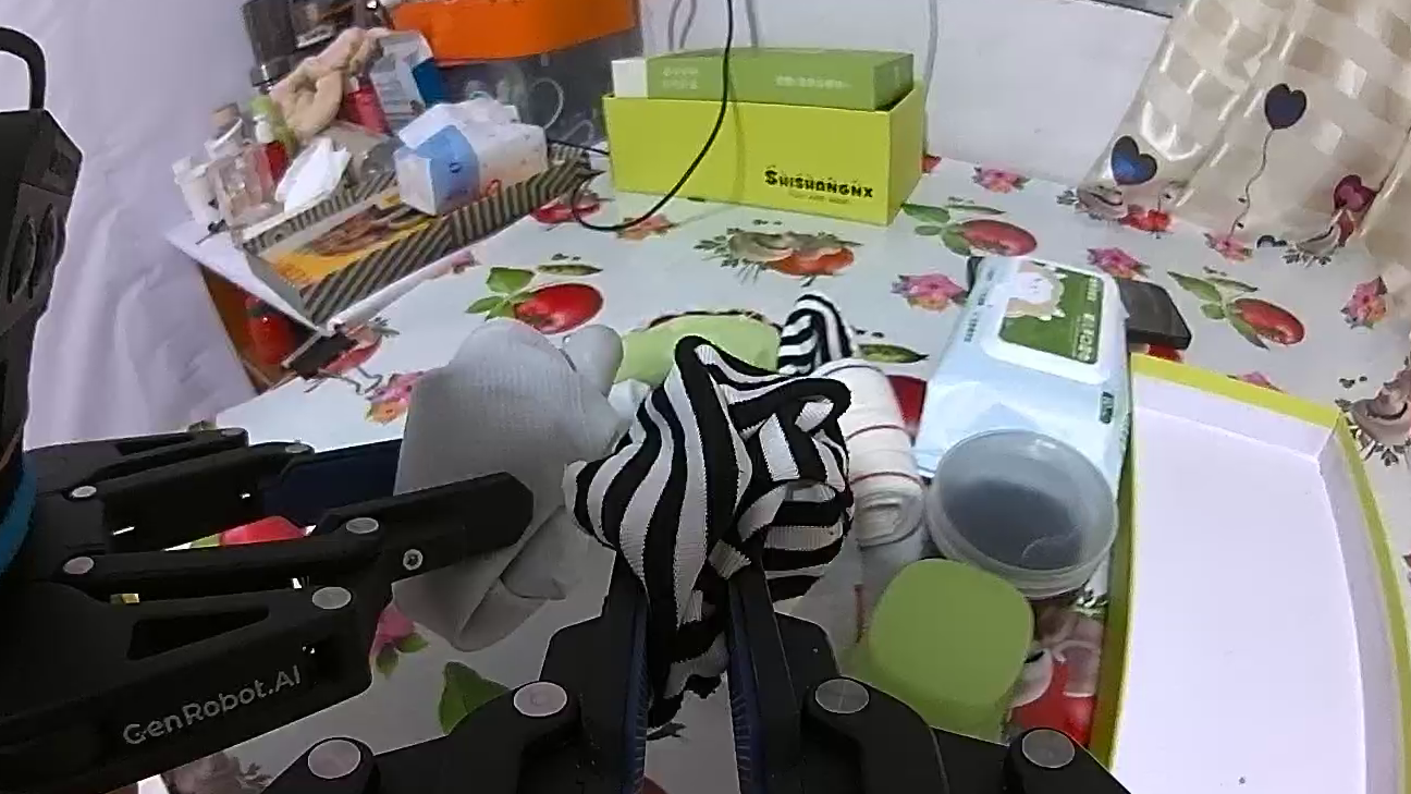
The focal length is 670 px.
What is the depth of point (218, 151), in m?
0.69
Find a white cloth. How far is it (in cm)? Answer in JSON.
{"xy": [883, 462], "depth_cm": 24.4}
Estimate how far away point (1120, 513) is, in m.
0.24
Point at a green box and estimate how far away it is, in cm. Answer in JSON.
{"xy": [774, 157], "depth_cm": 52.9}
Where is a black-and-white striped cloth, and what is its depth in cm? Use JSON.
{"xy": [725, 472], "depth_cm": 10.9}
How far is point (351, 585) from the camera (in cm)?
11.0
